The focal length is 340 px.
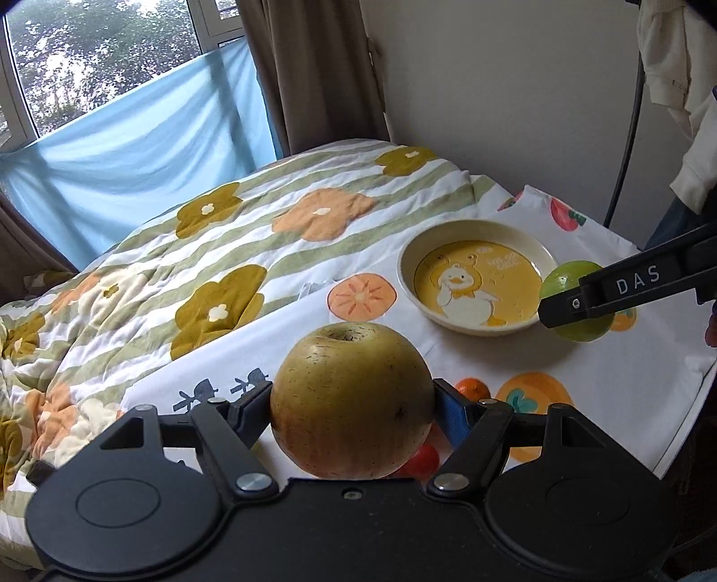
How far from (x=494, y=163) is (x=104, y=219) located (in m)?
1.67

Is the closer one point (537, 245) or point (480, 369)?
point (480, 369)

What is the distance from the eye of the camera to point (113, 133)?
1.02m

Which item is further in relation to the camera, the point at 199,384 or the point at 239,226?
the point at 239,226

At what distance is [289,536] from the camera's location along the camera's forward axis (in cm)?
4.7

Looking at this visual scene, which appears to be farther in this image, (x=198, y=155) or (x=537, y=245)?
(x=198, y=155)

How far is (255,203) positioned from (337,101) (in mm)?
722

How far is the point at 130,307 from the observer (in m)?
0.80

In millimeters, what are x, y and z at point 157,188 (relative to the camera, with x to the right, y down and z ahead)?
(-903, -566, 1279)

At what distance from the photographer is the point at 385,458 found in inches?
4.35

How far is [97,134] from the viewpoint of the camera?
3.191ft

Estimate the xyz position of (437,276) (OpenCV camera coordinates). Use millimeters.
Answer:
(104, -42, 402)

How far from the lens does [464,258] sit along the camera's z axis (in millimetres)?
417

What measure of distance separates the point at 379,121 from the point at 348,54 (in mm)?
369

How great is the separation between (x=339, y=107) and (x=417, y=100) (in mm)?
391

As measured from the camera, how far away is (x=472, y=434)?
81 mm

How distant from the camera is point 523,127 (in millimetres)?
824

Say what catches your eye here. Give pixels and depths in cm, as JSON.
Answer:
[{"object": "duck-print bowl", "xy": [477, 287], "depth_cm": 37.9}, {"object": "tablecloth", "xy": [637, 363], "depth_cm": 26.7}, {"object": "yellow-brown apple", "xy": [353, 401], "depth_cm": 10.7}]
